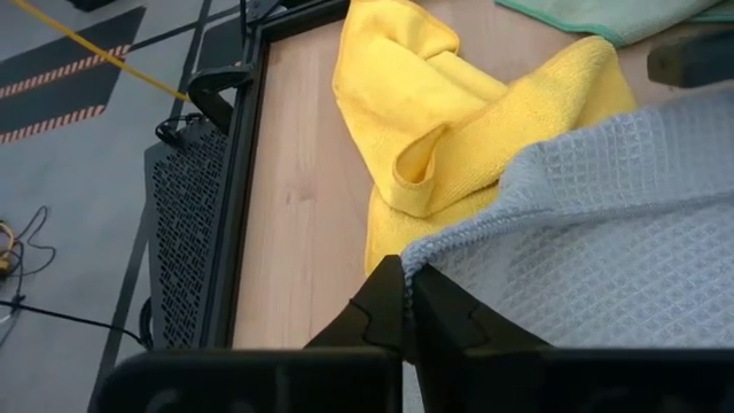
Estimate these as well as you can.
In this picture, how far from the camera is the spot at pixel (382, 173)?
(1) 0.6 meters
(2) 0.3 meters
(3) 0.1 meters
(4) 1.2 meters
(2) 0.3 meters
I'm checking: the spot at pixel (119, 178) further than 4.2 meters from the camera?
(1) Yes
(2) No
(2) No
the camera and the spot at pixel (450, 394) less than 0.1 meters apart?
(1) No
(2) Yes
(2) Yes
How far back from the lens is the spot at pixel (18, 61)?
(1) 1.8 meters
(2) 2.7 meters
(3) 1.1 meters
(4) 4.2 meters
(2) 2.7 meters
0.14 meters — is the spot at pixel (243, 171) closer than that to the camera?
(1) No
(2) Yes
(1) No
How far is the spot at pixel (72, 358) from me, looking through this camera?
(1) 2.4 meters
(2) 1.4 meters
(3) 0.8 meters
(4) 0.5 meters
(2) 1.4 meters
